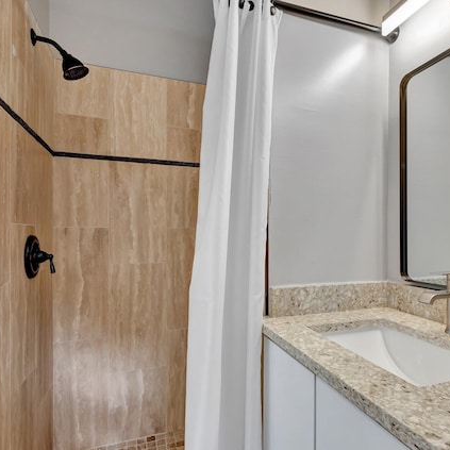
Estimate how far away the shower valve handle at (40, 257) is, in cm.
106.3
